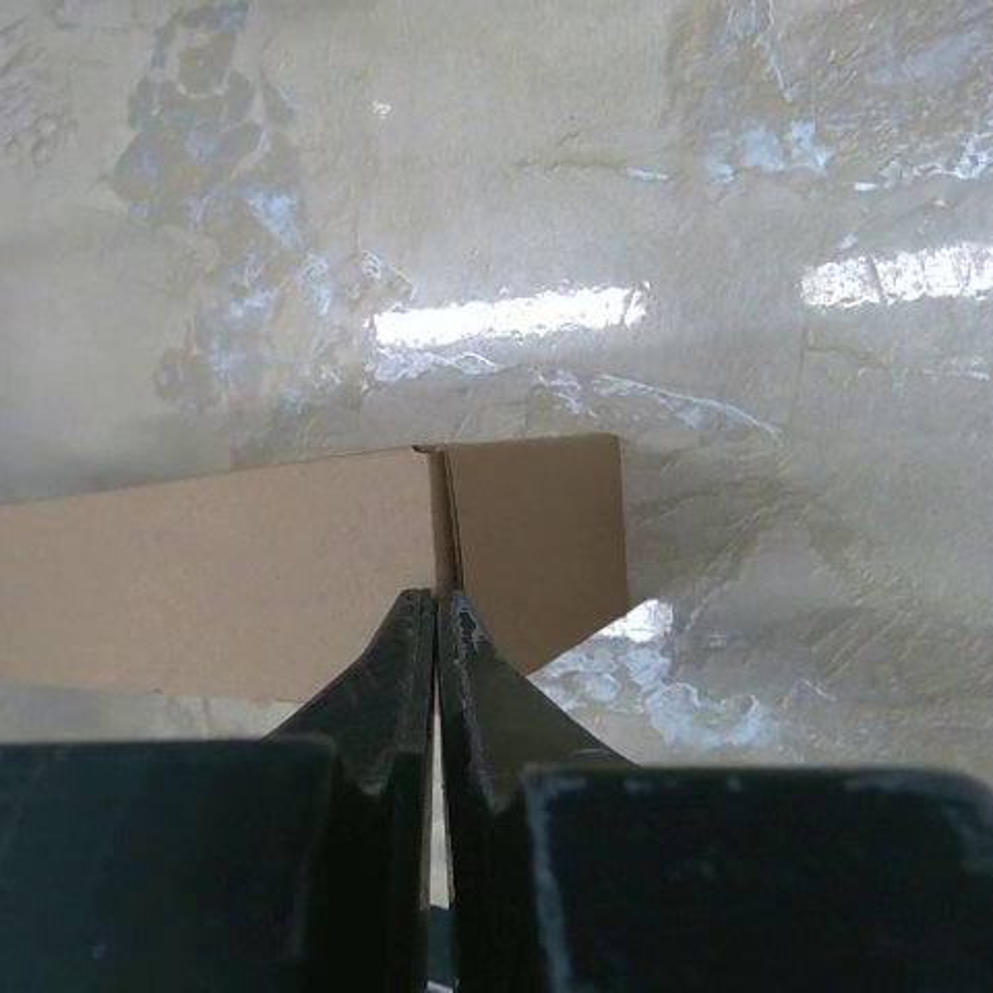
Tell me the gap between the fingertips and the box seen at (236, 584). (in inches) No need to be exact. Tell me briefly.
About 2 inches.
